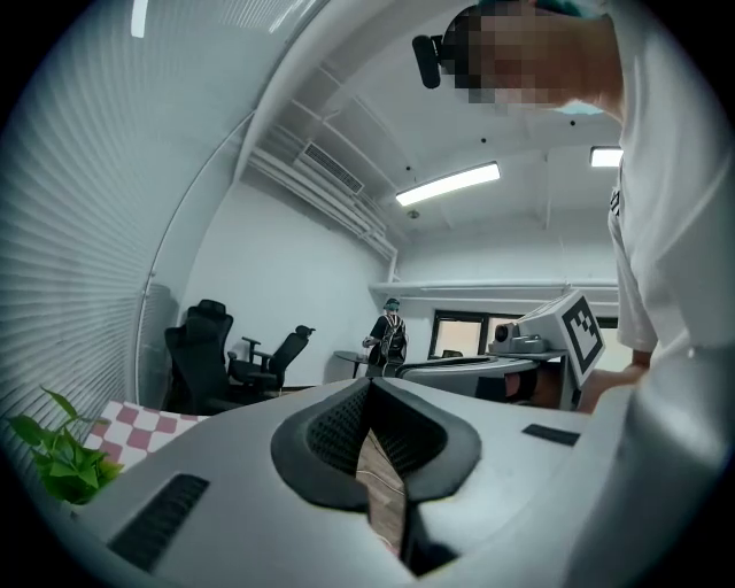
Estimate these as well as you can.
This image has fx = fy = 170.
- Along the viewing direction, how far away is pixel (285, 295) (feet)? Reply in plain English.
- Somewhere near 7.3 feet.
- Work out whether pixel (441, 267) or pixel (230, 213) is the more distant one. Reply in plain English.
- Pixel (441, 267) is the more distant one.
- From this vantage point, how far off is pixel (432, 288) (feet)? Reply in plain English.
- Pixel (432, 288) sits about 8.5 feet away.
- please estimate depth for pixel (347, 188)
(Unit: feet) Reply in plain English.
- About 6.7 feet.
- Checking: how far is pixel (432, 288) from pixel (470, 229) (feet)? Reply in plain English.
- Close to 4.4 feet.
